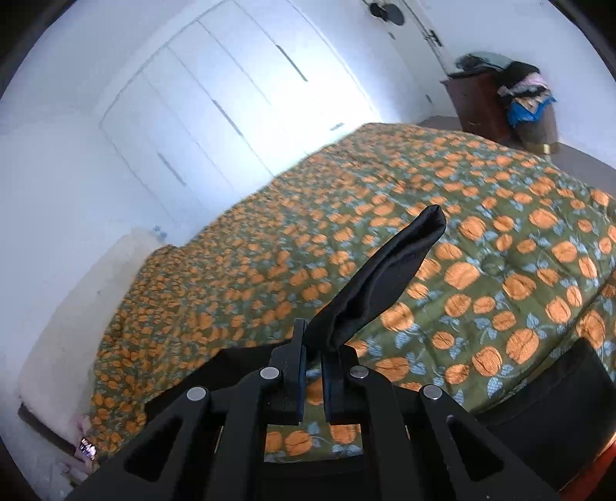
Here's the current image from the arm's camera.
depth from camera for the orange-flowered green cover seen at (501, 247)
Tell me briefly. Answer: 10.7 in.
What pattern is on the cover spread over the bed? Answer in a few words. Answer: Orange blooms with bluish leaves
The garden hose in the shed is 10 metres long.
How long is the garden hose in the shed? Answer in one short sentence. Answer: The garden hose is 10 metres long.
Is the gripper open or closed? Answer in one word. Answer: Closed
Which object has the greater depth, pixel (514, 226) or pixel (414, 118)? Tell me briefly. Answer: I'd go with pixel (414, 118).
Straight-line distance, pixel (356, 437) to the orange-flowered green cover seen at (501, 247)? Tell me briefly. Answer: Roughly 12.9 in in a straight line.
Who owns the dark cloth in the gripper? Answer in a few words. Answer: Can't tell from the photo
